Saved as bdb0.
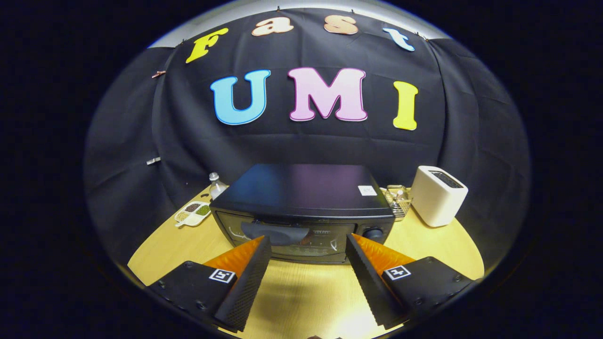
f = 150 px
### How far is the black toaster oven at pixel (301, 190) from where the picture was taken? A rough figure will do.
Approximately 29 cm.

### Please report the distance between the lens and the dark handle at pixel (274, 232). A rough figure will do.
Approximately 22 cm.

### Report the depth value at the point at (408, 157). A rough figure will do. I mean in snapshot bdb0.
Approximately 72 cm.

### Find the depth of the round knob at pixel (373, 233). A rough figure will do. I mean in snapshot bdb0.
Approximately 21 cm.

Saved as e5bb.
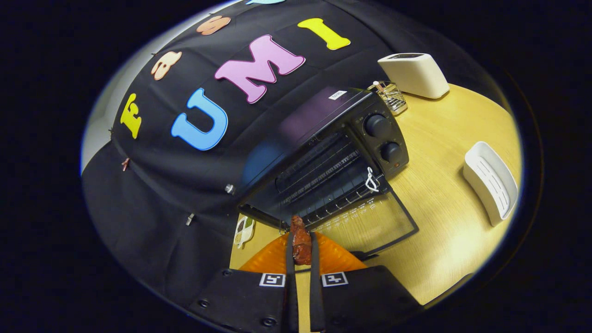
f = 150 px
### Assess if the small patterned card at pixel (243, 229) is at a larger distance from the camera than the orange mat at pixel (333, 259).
Yes.

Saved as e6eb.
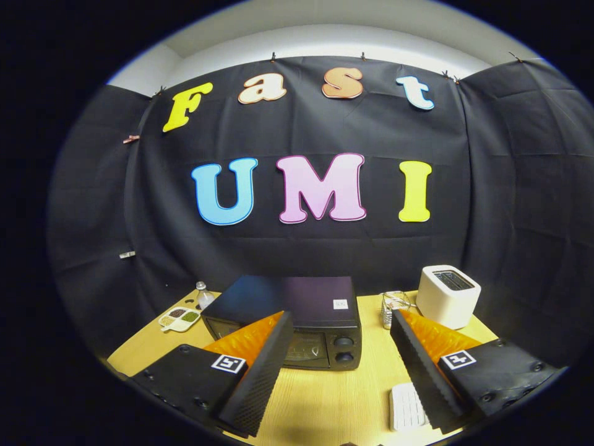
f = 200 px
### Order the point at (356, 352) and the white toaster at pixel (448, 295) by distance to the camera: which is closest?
The point at (356, 352).

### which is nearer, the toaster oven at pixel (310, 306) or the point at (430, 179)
The toaster oven at pixel (310, 306).

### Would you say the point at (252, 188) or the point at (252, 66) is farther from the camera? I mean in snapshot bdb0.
The point at (252, 66).

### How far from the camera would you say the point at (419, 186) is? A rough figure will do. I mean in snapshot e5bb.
Approximately 22 cm.

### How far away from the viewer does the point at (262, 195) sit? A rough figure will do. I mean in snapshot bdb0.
Approximately 28 cm.

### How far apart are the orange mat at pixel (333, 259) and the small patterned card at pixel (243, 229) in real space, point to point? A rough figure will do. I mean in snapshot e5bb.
Approximately 58 cm.

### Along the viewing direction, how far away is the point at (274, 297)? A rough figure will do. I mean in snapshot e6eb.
Approximately 42 cm.

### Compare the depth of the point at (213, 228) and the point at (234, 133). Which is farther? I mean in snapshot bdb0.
The point at (234, 133).

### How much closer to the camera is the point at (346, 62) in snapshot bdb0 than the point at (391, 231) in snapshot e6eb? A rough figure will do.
27 cm.

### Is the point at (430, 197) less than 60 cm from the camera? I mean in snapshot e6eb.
No.

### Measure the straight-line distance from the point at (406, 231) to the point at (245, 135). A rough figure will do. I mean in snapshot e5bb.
Approximately 76 cm.

